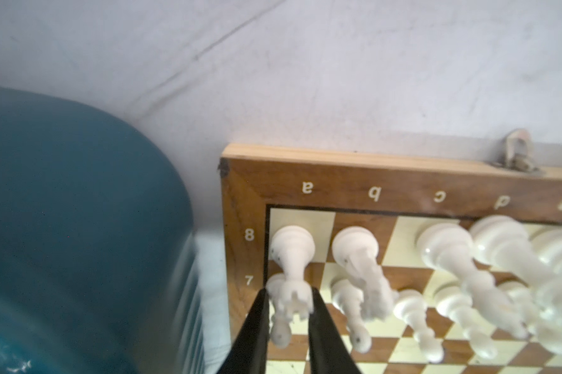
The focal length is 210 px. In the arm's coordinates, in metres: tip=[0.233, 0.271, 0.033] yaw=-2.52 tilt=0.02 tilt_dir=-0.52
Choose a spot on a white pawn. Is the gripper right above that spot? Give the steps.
White pawn: pixel (409, 306)
Spot straight below the gripper: (285, 261)
Gap right in the image ≈ 0.058 m
Gap up in the image ≈ -0.006 m
Image right, in the arm's axes = (cos(yaw), sin(yaw)) = (cos(-2.52), sin(-2.52)) = (-0.813, -0.582)
Image up, in the arm's axes = (-sin(yaw), cos(yaw)) = (0.582, -0.813)
Move = gap right × image right + gap up × image up = 0.058 × (-0.813, -0.582) + (-0.006) × (0.582, -0.813) = (-0.051, -0.029) m
Goal = tip + move = (0.233, 0.271) + (-0.051, -0.029) = (0.182, 0.242) m
Length of the move = √((-0.051)² + (-0.029)²) = 0.059 m
Lined up (within 0.02 m)? 0.059 ≥ 0.02, so no
